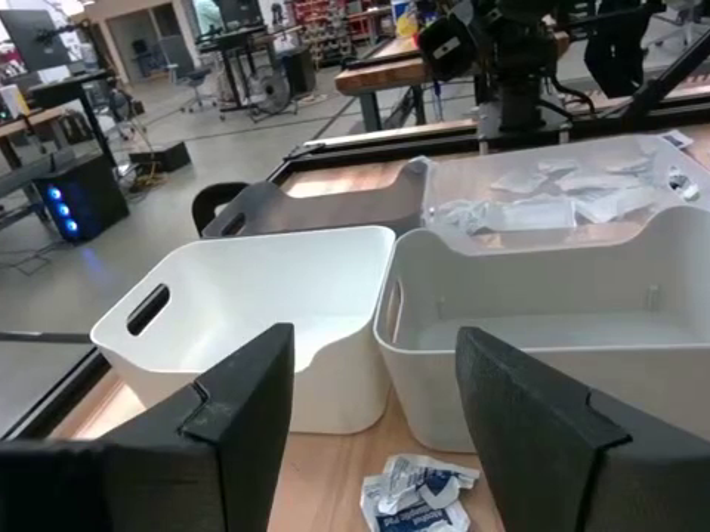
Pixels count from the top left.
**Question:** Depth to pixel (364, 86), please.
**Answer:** roughly 199.2 cm

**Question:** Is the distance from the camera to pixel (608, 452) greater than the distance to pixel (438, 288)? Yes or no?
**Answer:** no

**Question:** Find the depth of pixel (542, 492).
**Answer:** roughly 7.2 cm

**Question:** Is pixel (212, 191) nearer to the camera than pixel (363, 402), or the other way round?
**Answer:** pixel (363, 402)

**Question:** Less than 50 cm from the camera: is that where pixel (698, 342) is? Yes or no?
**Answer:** yes

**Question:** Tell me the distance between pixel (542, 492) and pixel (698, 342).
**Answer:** roughly 30.3 cm

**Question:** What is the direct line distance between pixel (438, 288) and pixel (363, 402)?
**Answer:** roughly 10.8 cm

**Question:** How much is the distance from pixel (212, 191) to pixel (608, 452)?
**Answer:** roughly 68.5 cm

